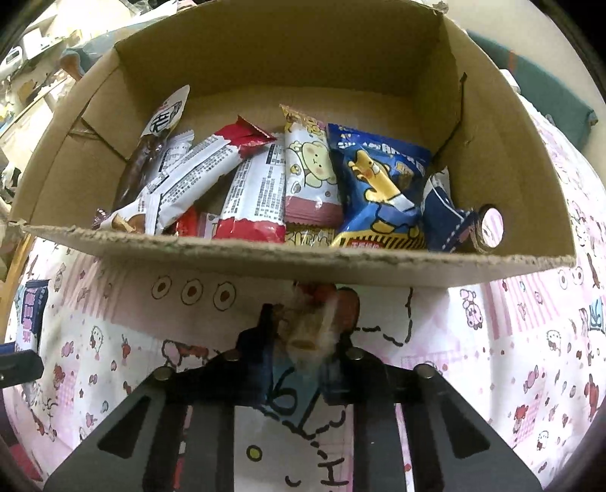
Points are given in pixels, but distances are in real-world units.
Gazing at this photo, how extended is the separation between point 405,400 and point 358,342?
0.05 meters

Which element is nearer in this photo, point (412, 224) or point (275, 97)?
point (412, 224)

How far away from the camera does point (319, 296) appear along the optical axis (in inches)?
5.01

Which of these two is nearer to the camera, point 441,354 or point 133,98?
point 441,354

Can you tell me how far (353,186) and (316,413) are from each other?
0.11 m

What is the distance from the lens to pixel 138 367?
0.11 m

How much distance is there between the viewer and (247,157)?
0.450 ft

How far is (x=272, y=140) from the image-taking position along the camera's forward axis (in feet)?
0.45

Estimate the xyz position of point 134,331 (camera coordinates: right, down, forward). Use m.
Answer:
(-0.103, 0.051, 0.118)

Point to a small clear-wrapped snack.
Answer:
(309, 326)

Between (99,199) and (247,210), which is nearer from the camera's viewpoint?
(247,210)

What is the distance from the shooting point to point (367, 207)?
0.312 ft

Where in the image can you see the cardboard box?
(303, 265)

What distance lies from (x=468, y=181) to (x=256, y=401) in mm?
147

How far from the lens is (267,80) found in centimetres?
17.0

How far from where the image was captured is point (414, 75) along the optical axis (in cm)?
13.7

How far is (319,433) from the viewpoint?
0.293 feet

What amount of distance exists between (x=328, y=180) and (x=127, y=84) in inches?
8.54

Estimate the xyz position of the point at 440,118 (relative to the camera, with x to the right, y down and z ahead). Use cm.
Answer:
(10.5, -9.5, 12.2)
